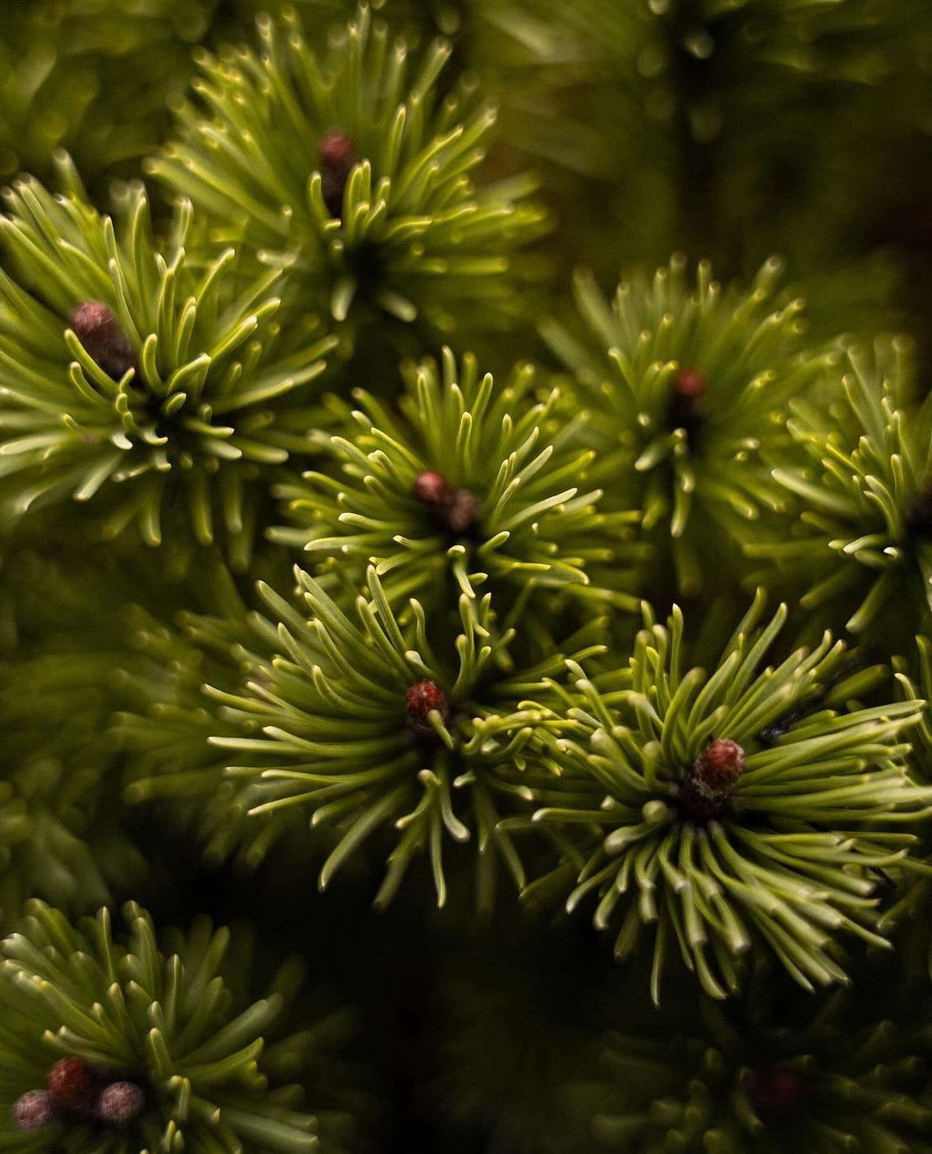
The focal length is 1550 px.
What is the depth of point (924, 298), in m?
0.227
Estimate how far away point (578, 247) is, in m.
0.225
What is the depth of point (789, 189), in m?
0.219
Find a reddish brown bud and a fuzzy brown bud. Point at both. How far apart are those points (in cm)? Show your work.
Reddish brown bud: at (334, 168), depth ≈ 18.0 cm
Fuzzy brown bud: at (712, 779), depth ≈ 15.9 cm
Offset in the image plane ≈ 7.9 cm
Depth offset = 18.0 − 15.9 = 2.1 cm
Distance = √(offset in the image plane² + depth offset²) = √(7.9² + 2.1²) = 8.2 cm
